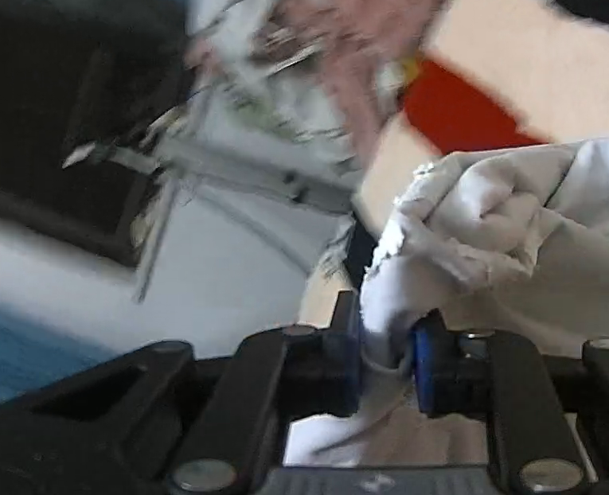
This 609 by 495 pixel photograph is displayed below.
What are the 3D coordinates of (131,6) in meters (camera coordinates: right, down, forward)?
(-0.564, -0.736, 1.705)

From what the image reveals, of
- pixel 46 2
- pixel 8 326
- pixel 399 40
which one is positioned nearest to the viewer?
pixel 399 40

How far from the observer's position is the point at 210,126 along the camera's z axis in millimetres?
1682

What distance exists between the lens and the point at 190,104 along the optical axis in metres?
1.761

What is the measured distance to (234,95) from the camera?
1476mm

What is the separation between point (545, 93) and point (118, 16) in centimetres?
160.2

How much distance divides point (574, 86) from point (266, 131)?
118.8cm

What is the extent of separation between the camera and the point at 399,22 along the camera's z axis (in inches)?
40.45

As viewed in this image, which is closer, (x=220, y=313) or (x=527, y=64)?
(x=527, y=64)

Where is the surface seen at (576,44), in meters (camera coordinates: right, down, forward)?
(0.229, -0.169, 0.441)

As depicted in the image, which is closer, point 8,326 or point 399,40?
point 399,40

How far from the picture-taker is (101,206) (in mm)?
1958

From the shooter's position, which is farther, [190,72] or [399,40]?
[190,72]

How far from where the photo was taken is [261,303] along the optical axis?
2.022 metres

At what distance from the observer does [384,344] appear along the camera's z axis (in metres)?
0.121

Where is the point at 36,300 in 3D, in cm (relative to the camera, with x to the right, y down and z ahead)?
(-96.3, 21.3, 196.9)

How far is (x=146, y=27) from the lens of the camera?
1741 millimetres

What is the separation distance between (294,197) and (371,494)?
1505 millimetres

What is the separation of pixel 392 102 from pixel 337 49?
0.532 feet

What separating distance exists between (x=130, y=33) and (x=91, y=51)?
0.474 feet

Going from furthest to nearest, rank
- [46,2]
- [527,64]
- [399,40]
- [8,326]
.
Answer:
1. [8,326]
2. [46,2]
3. [399,40]
4. [527,64]

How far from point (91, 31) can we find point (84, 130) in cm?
32.9

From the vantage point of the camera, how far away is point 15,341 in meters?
1.913
